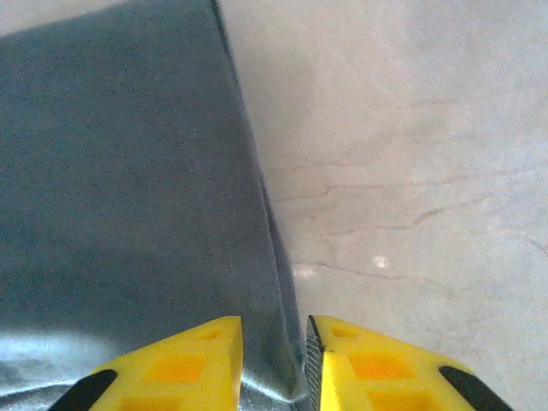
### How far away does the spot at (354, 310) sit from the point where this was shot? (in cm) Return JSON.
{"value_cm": 13.1}

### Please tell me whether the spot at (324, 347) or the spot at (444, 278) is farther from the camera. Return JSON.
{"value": "spot at (444, 278)"}

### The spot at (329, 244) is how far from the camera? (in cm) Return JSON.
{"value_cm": 12.1}

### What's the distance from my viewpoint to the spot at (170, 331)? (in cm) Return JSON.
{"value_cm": 12.3}

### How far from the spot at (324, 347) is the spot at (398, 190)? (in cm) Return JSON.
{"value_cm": 6.5}

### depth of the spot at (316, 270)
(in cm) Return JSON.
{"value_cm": 12.5}

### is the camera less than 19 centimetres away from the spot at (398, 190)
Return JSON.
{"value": true}

